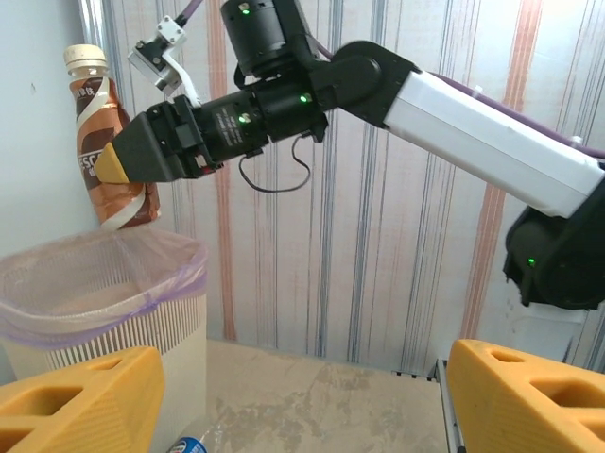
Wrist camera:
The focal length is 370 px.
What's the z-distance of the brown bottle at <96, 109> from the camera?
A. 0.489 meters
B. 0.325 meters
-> B
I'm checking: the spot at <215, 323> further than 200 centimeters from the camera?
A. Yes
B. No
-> B
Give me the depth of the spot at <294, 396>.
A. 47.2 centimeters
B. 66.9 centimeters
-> B
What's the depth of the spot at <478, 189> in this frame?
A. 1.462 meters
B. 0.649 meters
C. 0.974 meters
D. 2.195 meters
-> B
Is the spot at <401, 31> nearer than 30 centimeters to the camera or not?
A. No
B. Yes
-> A
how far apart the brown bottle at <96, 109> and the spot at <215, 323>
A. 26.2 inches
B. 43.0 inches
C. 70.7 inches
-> A
